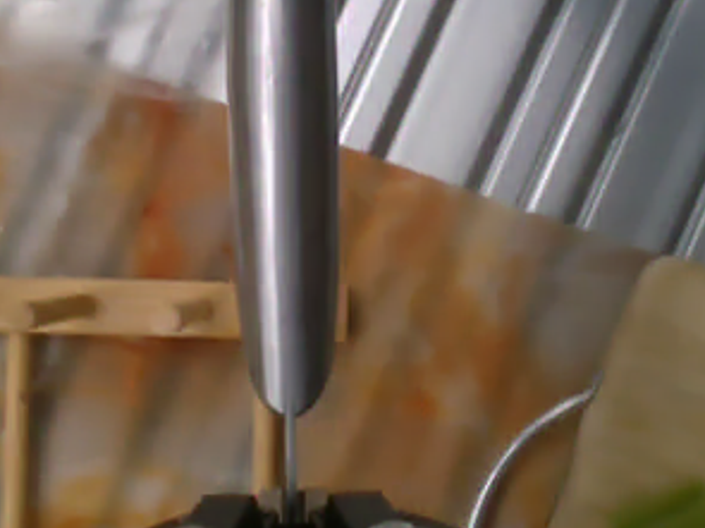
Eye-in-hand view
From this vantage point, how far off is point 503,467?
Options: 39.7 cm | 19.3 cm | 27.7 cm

39.7 cm

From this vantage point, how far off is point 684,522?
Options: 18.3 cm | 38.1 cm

38.1 cm

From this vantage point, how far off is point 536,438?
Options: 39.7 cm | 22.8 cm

39.7 cm

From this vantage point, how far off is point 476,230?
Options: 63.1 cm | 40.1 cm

40.1 cm

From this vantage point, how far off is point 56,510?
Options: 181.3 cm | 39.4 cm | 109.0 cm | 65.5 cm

39.4 cm

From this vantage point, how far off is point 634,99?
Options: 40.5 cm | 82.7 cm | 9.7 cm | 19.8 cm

40.5 cm

